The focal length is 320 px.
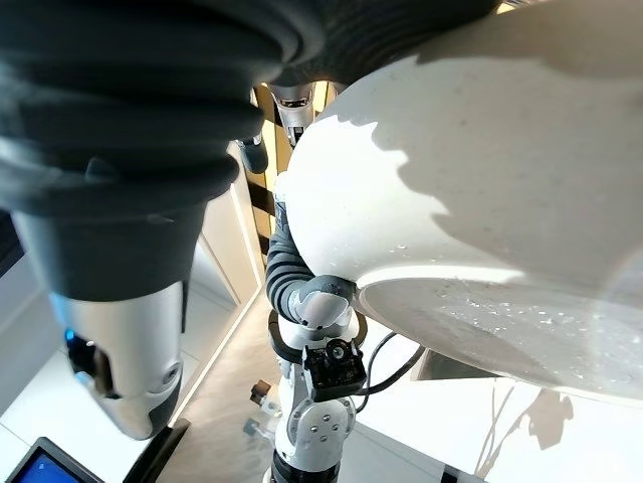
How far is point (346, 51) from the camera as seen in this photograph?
8.1 cm

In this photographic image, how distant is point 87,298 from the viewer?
0.06m

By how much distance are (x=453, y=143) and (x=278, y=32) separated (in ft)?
0.15

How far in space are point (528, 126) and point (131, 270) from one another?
89 millimetres

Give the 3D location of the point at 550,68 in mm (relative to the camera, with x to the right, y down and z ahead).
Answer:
(51, -39, 66)

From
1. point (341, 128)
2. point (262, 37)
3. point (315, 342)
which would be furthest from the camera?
point (315, 342)

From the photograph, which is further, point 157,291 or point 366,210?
point 366,210

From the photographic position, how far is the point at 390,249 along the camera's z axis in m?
0.10

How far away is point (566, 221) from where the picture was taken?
6.9cm

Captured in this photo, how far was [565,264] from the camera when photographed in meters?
0.07

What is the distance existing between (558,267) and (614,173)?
0.02 m

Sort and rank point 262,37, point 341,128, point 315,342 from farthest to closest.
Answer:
point 315,342 → point 341,128 → point 262,37

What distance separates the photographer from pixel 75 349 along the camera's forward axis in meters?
0.07

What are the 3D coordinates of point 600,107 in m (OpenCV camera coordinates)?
(0.059, -0.030, 0.062)

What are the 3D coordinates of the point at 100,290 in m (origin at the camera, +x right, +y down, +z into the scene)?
(-0.040, 0.007, 0.062)

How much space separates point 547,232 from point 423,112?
1.60 inches

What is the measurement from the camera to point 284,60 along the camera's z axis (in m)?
0.07

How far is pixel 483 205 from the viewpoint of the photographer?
0.252ft

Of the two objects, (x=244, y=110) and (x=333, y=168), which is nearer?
(x=244, y=110)

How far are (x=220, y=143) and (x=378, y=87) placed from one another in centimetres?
4.8

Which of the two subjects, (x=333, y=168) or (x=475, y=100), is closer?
(x=475, y=100)

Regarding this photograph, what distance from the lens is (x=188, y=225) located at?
0.205 feet

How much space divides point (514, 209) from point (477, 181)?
0.01m
